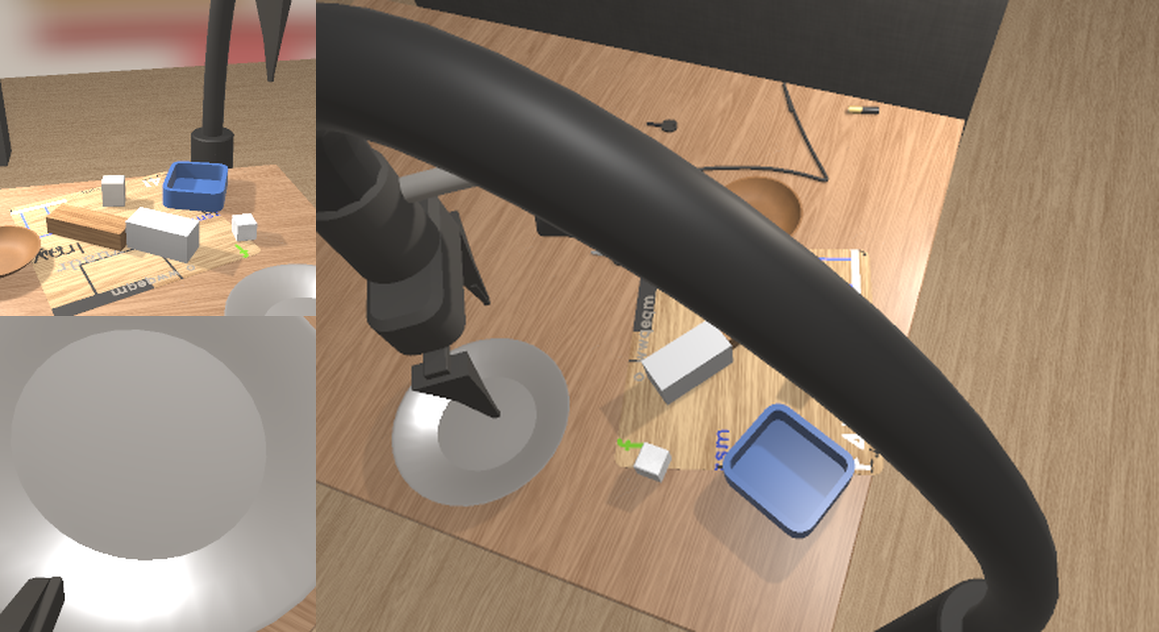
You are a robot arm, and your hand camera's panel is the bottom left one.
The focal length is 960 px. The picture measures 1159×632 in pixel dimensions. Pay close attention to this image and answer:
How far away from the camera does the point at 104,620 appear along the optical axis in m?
0.46

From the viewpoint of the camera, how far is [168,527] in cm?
44.7

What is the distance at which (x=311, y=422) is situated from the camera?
15.95 inches

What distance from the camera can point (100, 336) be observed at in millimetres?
410

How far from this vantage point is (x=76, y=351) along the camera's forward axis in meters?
0.41

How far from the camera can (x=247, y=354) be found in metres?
0.40

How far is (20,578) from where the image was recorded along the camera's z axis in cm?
45.5
